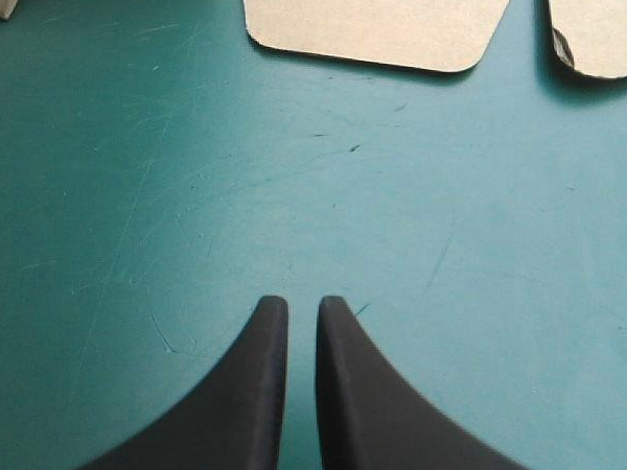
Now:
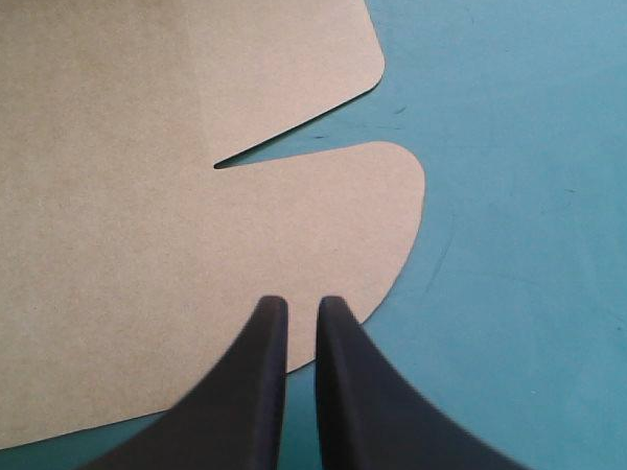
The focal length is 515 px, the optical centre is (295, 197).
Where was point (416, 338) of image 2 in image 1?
[415, 337]
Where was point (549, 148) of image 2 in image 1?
[549, 147]
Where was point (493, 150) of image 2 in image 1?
[494, 149]
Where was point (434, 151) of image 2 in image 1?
[434, 149]
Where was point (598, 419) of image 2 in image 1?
[598, 418]
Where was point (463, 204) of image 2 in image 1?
[463, 202]
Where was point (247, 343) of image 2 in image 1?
on the gripper
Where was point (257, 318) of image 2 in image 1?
on the gripper
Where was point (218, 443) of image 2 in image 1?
on the gripper
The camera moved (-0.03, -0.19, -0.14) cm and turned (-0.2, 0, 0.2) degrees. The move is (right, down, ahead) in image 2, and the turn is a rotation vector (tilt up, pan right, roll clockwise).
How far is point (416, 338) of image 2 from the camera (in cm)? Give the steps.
Same point in image 1: (415, 337)
Lens distortion: small
Without the rotation = (415, 337) rotated by (0.2, 0, -0.2) degrees = (415, 335)
Shift in y = 335 − 338 = -3 px, too small to triangulate
Depth ≈ 21.7 cm
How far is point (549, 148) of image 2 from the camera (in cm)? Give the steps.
Same point in image 1: (549, 147)
Lens distortion: small
Without the rotation = (549, 147) rotated by (0.2, 0, -0.2) degrees = (549, 144)
Shift in y = 144 − 148 = -4 px, too small to triangulate
Depth ≈ 25.3 cm
